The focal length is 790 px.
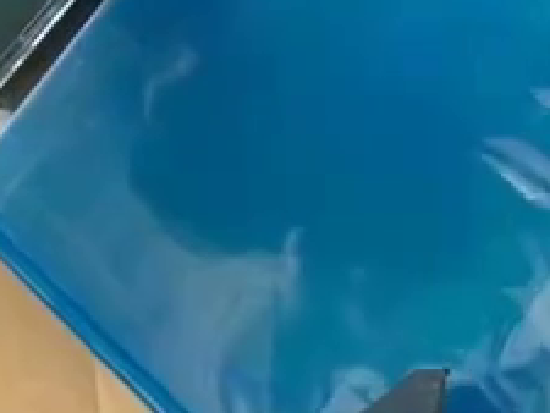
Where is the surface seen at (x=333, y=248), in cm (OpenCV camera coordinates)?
(1.0, 0.7, 12.7)

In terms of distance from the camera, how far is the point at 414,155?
12.5 cm

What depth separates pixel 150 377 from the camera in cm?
13.7

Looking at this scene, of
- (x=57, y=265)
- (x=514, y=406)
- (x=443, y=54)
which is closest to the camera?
(x=514, y=406)

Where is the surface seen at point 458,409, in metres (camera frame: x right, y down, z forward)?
(0.026, 0.029, 0.108)

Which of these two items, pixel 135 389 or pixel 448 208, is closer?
pixel 448 208

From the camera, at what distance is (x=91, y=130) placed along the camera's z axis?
0.164 m

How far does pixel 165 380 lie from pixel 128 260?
0.024 metres

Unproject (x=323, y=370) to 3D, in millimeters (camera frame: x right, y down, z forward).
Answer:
(8, 25, 120)

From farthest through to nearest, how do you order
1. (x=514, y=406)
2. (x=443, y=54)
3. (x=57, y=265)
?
1. (x=57, y=265)
2. (x=443, y=54)
3. (x=514, y=406)

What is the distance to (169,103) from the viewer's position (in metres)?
0.155

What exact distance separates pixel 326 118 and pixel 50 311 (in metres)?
0.070

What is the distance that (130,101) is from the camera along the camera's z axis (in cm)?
16.1

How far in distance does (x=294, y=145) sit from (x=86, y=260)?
0.045m

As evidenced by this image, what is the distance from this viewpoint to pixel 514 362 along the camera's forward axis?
106mm

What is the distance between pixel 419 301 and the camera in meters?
0.116

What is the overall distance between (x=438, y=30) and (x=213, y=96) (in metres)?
0.043

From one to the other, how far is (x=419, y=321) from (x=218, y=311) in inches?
1.41

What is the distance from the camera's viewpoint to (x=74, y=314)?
0.495ft

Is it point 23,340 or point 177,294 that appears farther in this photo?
point 23,340

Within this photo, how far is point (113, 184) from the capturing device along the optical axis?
0.513 feet

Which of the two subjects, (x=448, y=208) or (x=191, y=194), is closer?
(x=448, y=208)

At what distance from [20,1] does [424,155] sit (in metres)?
0.102
